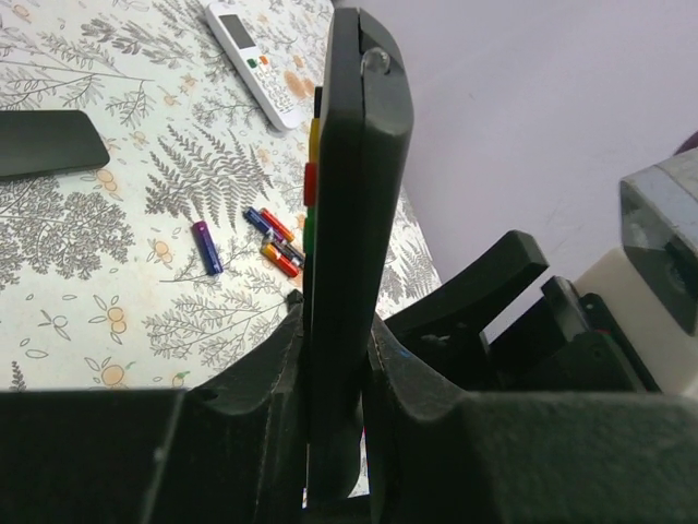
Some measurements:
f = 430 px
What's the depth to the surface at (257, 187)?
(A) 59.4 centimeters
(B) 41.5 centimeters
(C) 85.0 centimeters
B
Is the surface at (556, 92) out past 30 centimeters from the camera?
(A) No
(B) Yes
B
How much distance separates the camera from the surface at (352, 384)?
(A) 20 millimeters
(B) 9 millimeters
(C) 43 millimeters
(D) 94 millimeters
D
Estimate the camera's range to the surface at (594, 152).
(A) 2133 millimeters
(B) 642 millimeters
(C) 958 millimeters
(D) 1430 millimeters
B
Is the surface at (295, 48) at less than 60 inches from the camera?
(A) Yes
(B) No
A
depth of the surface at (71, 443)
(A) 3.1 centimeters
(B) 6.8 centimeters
A
